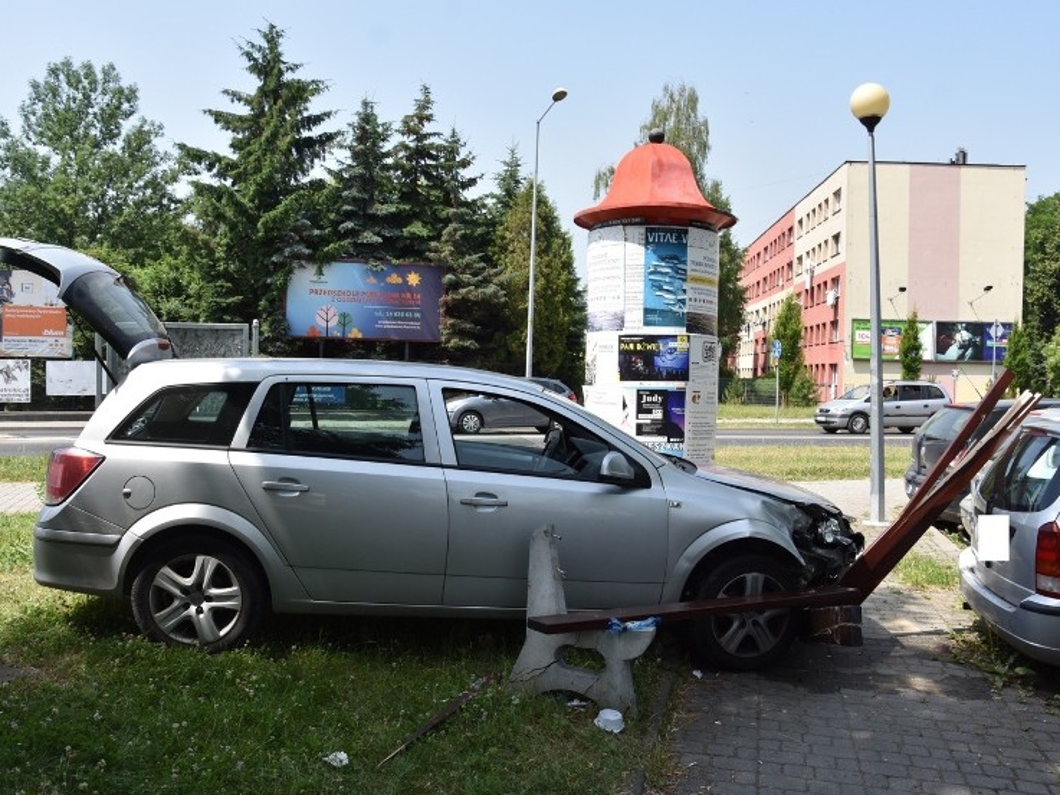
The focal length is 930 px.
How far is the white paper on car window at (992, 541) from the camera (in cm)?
515.6
